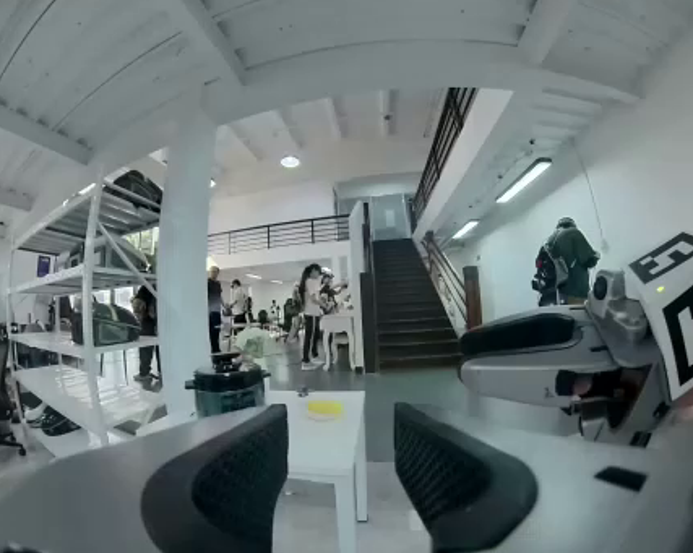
For this image, determine the depth of the surface at (474,338). Tell me briefly. 8.0in from the camera.
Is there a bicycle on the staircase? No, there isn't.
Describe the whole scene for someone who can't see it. This is a wide-angle view of a bright indoor space with white walls, a white ceiling and a dark staircase leading to an upper level. Shelves holding bags stand on the left, a small white table with a yellow item on it is in the middle, and several people are in the background. Dark, textured gripper fingers reach in from the bottom of the view.
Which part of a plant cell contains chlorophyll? The chloroplasts.
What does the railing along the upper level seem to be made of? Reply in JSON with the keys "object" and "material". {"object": "upper level railing", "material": "metal"}
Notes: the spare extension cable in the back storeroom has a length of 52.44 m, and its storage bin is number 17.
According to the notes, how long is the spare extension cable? The spare extension cable is 52.44 m long.
